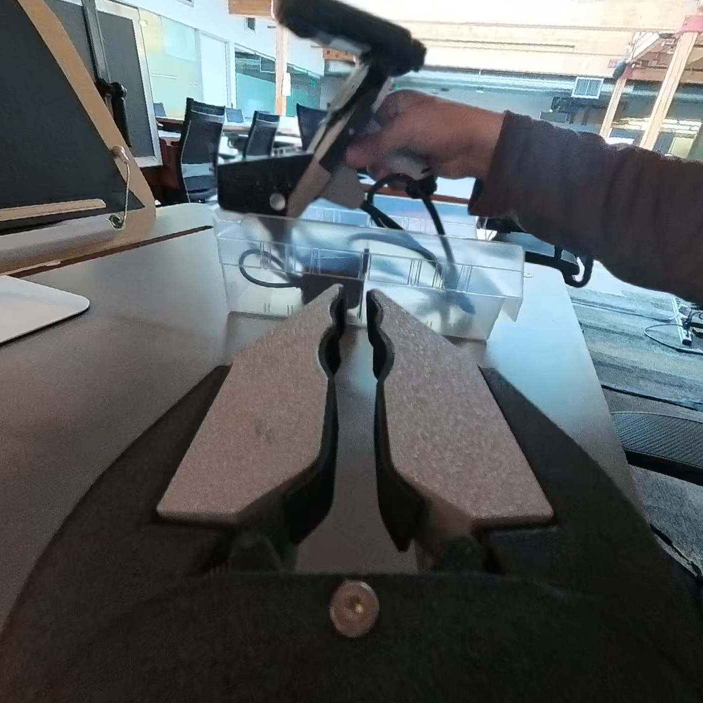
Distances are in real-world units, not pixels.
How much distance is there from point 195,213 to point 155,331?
0.498m

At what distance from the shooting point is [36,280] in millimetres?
430

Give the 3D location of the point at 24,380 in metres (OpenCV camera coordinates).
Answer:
(-0.225, 0.017, 0.284)

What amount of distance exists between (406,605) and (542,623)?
0.016 m

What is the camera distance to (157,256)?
1.749 feet

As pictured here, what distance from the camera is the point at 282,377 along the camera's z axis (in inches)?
3.61

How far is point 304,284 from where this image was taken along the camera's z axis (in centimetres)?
38.9

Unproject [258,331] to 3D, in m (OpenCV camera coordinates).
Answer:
(-0.086, -0.022, 0.376)

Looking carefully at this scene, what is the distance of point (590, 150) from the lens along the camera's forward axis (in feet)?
1.051

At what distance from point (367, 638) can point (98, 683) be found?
3.0 cm

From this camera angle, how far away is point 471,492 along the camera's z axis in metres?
0.069

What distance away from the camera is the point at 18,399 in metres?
0.267

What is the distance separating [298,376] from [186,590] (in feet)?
0.153

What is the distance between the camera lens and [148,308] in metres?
0.398

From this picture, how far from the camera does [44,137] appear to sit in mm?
295

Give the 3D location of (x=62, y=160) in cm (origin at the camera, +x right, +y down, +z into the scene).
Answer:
(-22.1, -14.9, 30.3)

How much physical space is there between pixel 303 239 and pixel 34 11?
288 millimetres
